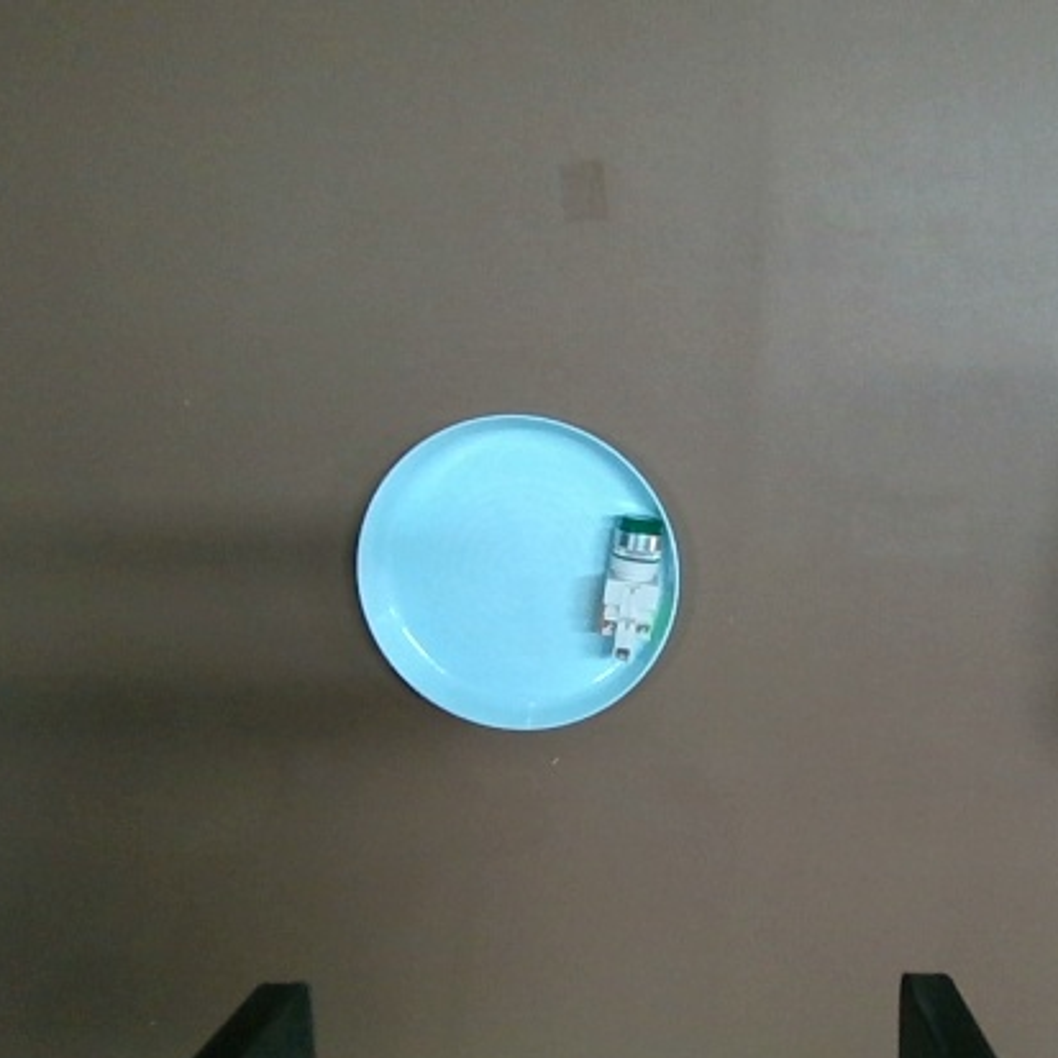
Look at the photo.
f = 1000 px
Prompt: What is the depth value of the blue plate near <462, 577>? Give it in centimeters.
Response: Approx. 58.4 centimeters.

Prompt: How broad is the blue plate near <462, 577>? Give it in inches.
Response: Approx. 7.4 inches.

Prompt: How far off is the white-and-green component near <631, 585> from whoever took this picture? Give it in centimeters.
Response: Approx. 55.5 centimeters.

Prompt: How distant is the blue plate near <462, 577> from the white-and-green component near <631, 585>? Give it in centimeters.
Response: Approx. 10.5 centimeters.

